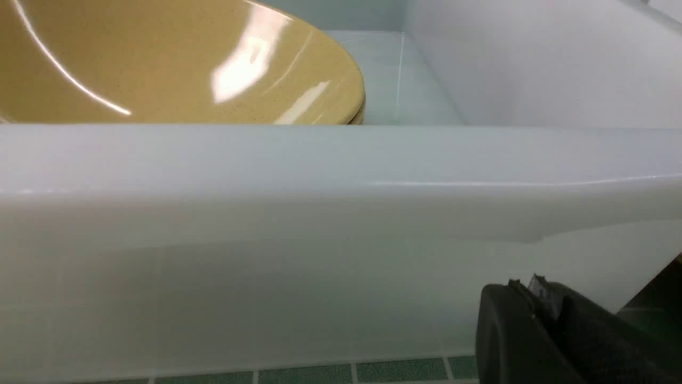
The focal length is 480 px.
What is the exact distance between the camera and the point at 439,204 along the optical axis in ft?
0.412

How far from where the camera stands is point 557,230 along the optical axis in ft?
0.480

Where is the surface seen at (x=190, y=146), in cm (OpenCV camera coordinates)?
(-4.0, -1.3, 12.5)

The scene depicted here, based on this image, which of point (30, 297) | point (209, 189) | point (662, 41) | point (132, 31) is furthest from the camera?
point (132, 31)

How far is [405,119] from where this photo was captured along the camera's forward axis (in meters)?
0.456

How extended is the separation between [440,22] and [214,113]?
0.968 feet

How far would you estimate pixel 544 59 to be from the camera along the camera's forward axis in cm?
33.0

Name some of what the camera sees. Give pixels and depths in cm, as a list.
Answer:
- large white tub (341, 176): 12.2 cm

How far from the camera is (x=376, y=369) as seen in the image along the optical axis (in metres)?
0.230

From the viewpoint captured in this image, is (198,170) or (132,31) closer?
(198,170)

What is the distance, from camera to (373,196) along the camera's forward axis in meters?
0.121

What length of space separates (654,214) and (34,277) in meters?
0.181

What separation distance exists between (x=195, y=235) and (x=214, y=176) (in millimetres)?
19

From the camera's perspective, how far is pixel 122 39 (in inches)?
12.25

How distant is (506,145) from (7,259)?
138 millimetres

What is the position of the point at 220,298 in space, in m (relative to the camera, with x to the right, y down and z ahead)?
(-0.040, 0.033, 0.158)

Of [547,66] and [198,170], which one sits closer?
[198,170]

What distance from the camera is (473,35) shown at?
0.433m
